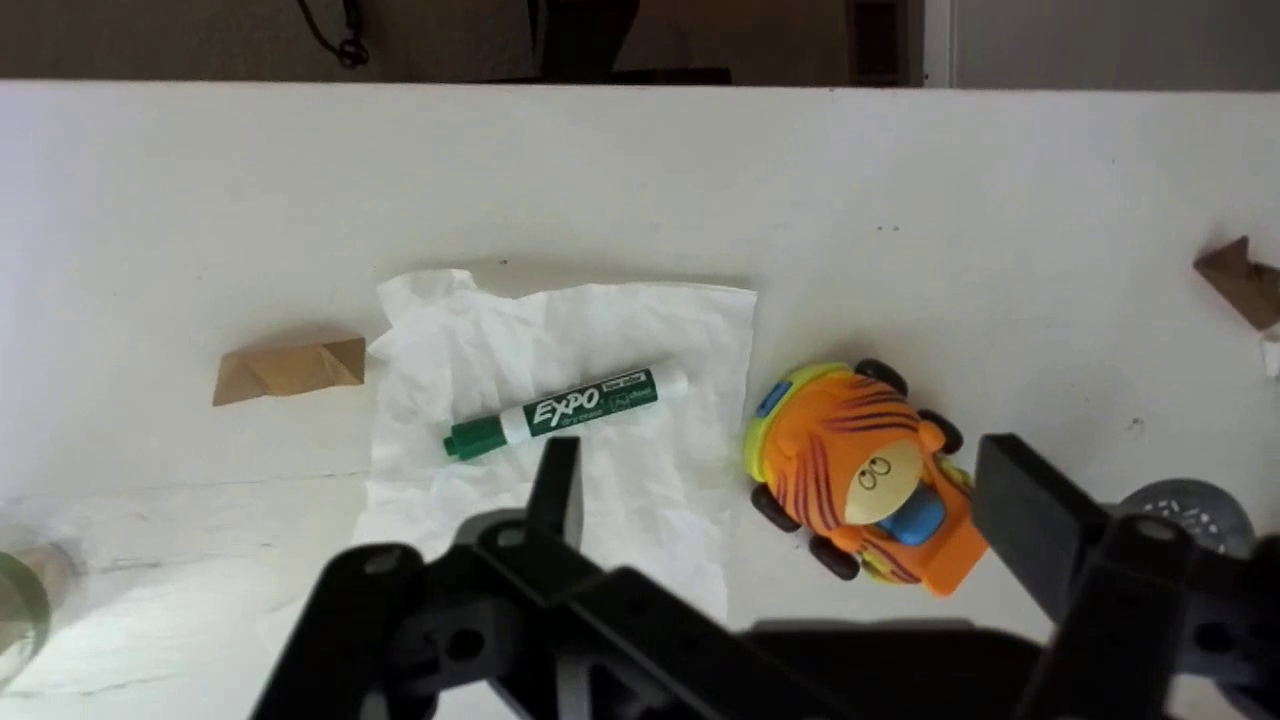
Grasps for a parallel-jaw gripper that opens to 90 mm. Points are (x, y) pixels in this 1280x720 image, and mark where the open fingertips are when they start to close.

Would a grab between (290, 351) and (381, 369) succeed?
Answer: No

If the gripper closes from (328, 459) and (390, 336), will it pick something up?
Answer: No

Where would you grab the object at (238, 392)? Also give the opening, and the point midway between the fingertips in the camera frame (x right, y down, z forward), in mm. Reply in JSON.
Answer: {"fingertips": [[284, 322], [301, 413]], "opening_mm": 43, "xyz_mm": [-162, 2, 339]}

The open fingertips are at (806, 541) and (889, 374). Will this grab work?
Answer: Yes

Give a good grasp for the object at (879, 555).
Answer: [[787, 532], [930, 416]]

